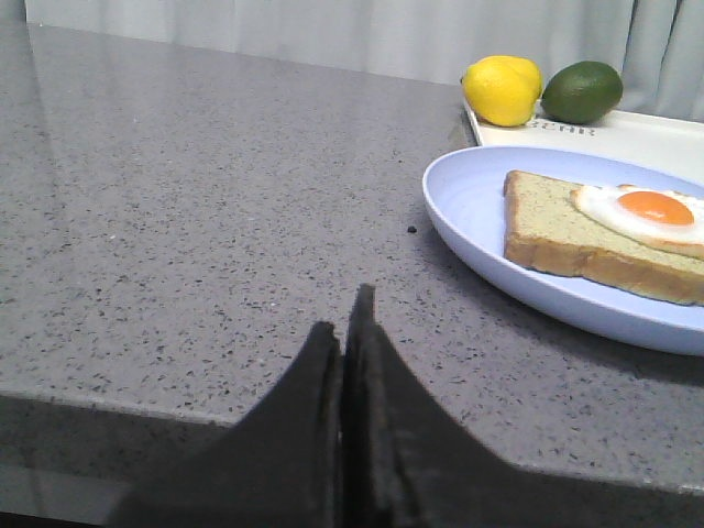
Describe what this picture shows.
A dark gripper points over a speckled grey countertop, with a slice of bread topped with a fried egg on a pale-blue plate at the right, and a yellow fruit and a dark green fruit on a white surface behind it.

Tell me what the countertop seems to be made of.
Speckled stone, like granite

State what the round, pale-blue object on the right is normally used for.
Serving food

what is distance of the pale-blue plate at <473, 202> to the camera
I need it in mm.
~363 millimetres

